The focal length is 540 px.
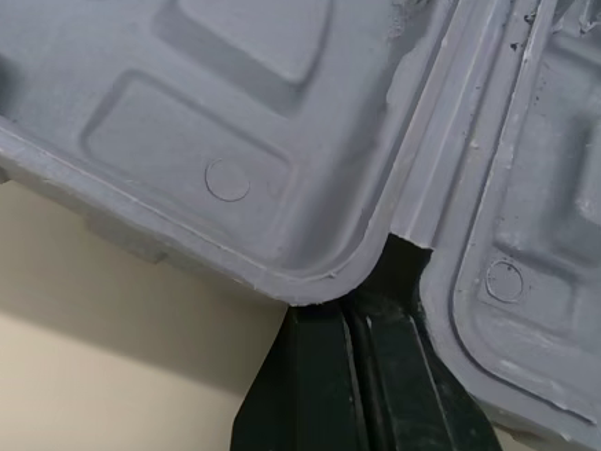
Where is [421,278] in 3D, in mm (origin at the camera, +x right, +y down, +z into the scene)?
(18, 8, 79)

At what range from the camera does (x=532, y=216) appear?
0.332 feet

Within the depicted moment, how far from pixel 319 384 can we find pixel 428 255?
29mm

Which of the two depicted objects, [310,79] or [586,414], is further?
[310,79]

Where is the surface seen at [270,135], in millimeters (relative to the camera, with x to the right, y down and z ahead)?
(-5, -16, 97)

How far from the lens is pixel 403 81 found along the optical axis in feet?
0.31

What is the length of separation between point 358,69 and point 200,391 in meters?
0.07

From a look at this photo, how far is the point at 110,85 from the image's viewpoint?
9.0 centimetres

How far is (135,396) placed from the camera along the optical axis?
94 mm

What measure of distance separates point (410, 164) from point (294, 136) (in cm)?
2.2

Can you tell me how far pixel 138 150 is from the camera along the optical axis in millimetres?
88

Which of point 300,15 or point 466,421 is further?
point 300,15

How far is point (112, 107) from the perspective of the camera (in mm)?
89

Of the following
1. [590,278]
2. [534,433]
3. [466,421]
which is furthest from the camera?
[590,278]

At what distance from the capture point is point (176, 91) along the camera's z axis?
0.309ft

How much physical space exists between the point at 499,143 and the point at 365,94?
26 mm

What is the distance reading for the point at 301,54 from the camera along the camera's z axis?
10.4 centimetres
